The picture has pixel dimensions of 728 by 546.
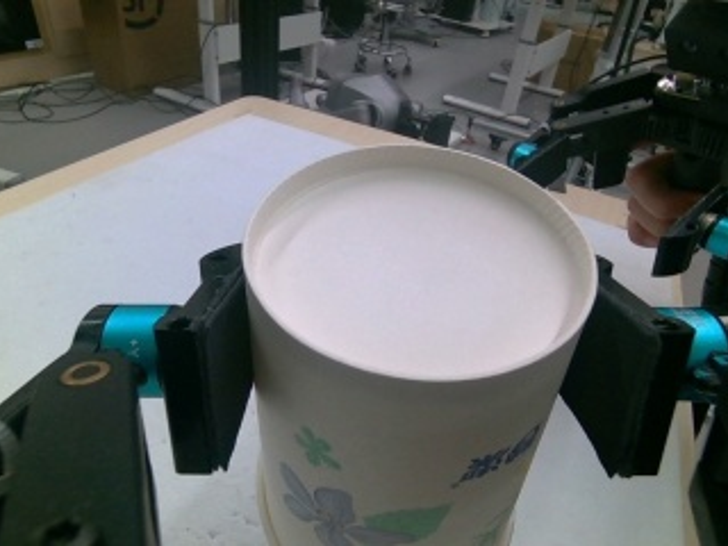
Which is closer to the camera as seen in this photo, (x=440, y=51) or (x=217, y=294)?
(x=217, y=294)

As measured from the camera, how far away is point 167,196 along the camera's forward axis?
0.442 metres

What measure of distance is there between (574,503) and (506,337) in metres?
0.218

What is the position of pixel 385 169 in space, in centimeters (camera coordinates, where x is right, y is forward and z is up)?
(0.5, 11.1, 2.3)

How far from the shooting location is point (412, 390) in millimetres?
69

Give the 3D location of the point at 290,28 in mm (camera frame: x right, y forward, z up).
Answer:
(-355, 2341, 1173)

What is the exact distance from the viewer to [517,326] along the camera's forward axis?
3.15 inches

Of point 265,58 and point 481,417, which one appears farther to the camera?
point 265,58

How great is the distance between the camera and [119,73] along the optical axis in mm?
2266

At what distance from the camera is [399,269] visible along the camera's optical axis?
0.088 meters

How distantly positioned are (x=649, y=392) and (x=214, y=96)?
2368 mm

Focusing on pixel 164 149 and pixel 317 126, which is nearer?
pixel 164 149

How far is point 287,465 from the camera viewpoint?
3.59 inches

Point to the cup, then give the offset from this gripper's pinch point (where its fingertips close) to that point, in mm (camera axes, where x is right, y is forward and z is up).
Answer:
(419, 331), offset (1, -34, -3)

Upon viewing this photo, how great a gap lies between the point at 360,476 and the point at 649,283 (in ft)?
1.388

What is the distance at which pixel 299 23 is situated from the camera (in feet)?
7.793

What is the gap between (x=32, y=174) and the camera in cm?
164.4

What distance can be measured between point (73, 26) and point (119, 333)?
293.3 cm
